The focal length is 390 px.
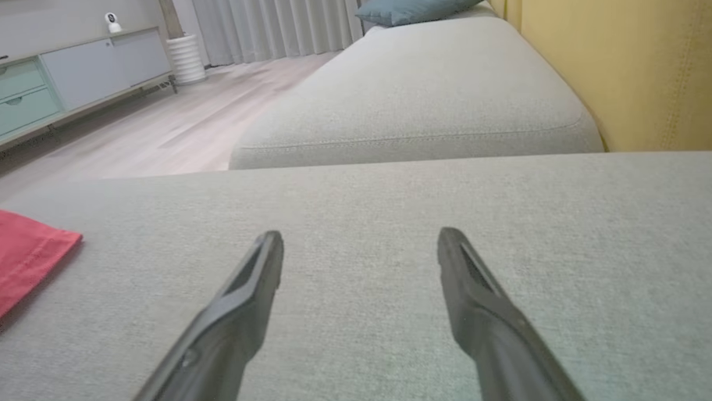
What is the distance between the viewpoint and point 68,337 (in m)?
0.209

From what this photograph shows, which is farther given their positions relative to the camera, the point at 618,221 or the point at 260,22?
the point at 260,22

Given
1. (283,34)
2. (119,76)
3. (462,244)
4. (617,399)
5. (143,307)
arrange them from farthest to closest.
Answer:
(283,34)
(119,76)
(143,307)
(617,399)
(462,244)

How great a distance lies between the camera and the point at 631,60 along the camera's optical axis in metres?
0.458

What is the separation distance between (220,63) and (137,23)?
3.290ft

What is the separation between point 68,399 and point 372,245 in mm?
172

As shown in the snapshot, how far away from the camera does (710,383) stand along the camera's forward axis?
0.439 ft

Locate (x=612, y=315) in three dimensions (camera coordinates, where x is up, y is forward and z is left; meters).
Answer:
(-0.051, 0.166, -0.113)

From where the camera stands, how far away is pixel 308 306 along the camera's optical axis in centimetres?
19.9

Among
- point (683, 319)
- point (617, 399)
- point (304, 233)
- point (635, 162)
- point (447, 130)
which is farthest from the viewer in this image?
point (447, 130)

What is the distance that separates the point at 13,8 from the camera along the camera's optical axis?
86.67 inches

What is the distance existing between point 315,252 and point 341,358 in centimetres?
8.2

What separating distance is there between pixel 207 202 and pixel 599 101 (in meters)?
0.551

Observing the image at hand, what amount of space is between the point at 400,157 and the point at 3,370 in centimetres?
45.2

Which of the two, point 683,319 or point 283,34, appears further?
point 283,34

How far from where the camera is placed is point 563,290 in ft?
0.600

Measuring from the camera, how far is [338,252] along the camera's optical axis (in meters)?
0.237

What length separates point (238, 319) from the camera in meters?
0.081

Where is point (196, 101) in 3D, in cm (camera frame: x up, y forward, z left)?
(68.1, 265.4, 109.8)

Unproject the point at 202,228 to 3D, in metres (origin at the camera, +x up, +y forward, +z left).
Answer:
(-0.022, 0.294, 0.118)

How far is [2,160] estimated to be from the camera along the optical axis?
2100 millimetres

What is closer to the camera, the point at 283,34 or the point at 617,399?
the point at 617,399

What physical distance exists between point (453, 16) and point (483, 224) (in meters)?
1.529
